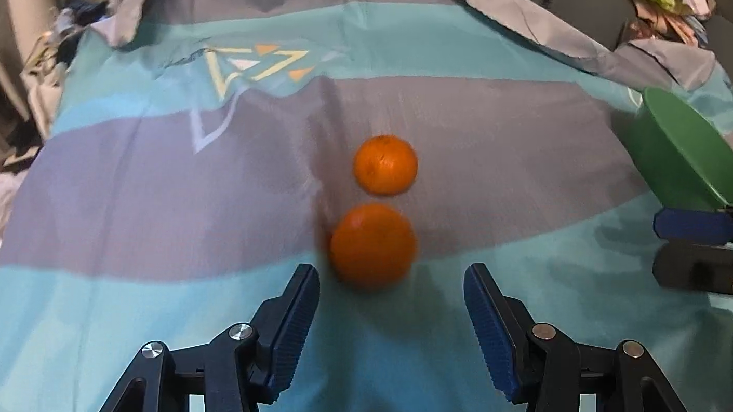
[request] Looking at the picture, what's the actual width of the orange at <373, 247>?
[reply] 1.7 in, roughly.
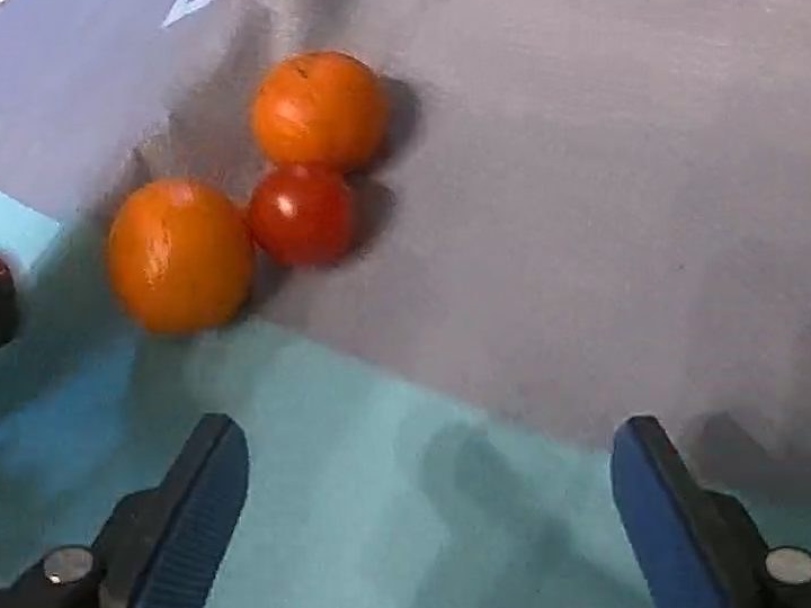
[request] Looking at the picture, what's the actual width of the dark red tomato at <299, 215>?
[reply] 1.2 in, roughly.
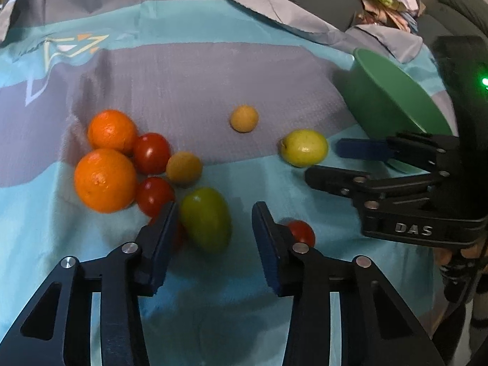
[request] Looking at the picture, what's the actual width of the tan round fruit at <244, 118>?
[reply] 1.1 in, roughly.
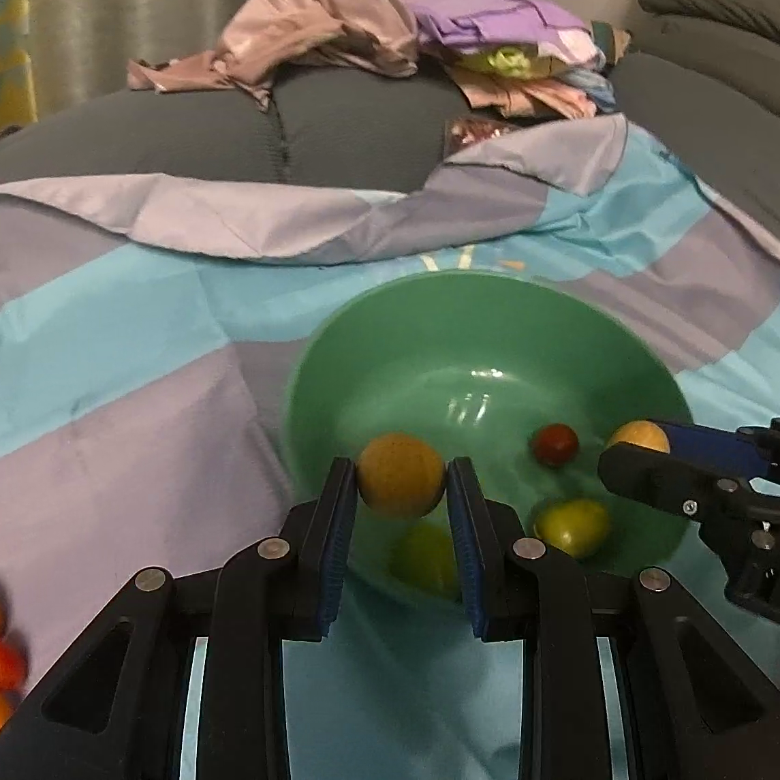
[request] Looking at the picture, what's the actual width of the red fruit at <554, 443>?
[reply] 1.1 in, roughly.
